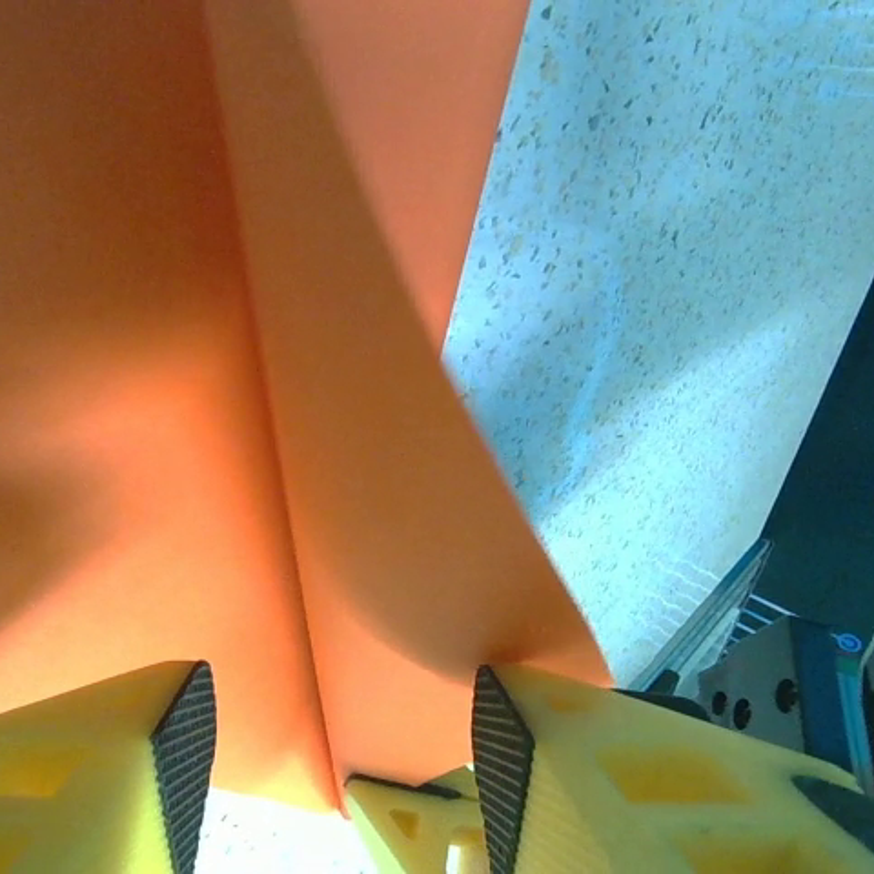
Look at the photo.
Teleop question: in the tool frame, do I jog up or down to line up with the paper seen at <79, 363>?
up
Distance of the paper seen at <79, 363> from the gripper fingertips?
55 millimetres
